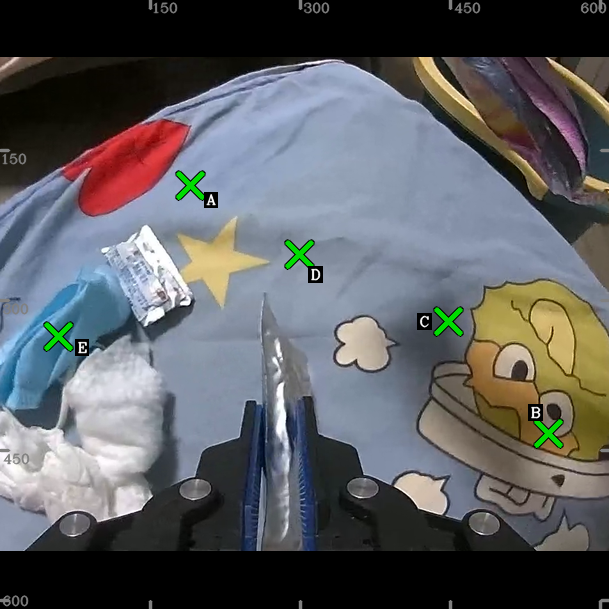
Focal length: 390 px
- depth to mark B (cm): 17.3
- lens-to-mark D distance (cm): 21.3
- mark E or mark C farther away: mark C
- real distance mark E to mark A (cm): 12.8
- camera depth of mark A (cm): 23.0
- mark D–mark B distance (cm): 16.9
